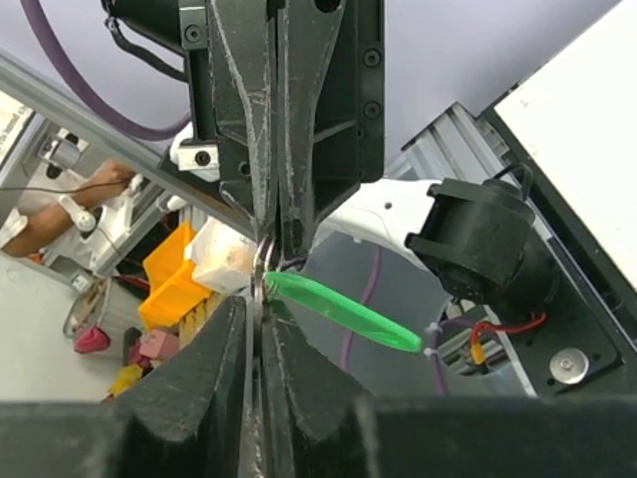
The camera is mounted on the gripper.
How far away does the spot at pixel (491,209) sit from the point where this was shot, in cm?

approx. 43.4 cm

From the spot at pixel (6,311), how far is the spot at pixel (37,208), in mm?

approx. 1369 mm

